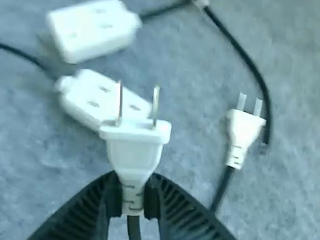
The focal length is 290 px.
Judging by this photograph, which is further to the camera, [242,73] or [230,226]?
[242,73]

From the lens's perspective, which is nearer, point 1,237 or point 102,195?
point 102,195

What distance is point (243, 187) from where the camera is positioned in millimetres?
202

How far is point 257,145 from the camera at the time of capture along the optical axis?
0.691ft

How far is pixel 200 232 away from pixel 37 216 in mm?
122

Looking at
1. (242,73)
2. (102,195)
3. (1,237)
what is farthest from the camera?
(242,73)

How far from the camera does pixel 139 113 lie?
0.179 metres

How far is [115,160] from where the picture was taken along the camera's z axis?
0.112 m

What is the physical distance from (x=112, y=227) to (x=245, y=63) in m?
0.151

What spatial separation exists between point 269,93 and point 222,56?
0.147ft

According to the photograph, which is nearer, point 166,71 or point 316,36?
point 166,71

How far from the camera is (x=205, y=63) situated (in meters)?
0.217

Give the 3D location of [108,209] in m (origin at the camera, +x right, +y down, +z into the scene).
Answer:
(-0.019, 0.033, 0.106)

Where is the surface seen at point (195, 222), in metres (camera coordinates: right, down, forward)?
(0.011, 0.033, 0.094)

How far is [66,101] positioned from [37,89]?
0.030m

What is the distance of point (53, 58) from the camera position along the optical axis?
19.7cm

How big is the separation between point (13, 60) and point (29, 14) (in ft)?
0.115

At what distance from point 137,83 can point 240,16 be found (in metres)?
0.101

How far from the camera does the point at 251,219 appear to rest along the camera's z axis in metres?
0.198

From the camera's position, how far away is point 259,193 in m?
0.203

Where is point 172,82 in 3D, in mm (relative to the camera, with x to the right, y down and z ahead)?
(9, -27, 209)

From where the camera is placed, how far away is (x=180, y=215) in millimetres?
98

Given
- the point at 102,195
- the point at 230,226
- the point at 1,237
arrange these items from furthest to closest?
the point at 230,226 > the point at 1,237 > the point at 102,195
